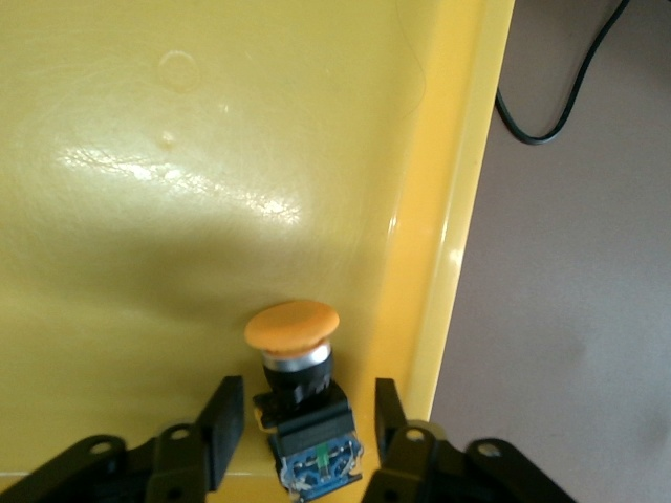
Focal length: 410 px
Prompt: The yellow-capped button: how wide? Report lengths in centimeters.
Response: Approx. 3.8 centimeters

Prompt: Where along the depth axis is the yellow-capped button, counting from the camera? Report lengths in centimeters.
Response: Approx. 16.2 centimeters

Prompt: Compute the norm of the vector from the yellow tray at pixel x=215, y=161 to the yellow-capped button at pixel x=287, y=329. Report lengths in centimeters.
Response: Approx. 7.7 centimeters

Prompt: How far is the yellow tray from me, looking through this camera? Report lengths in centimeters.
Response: Approx. 17.3 centimeters

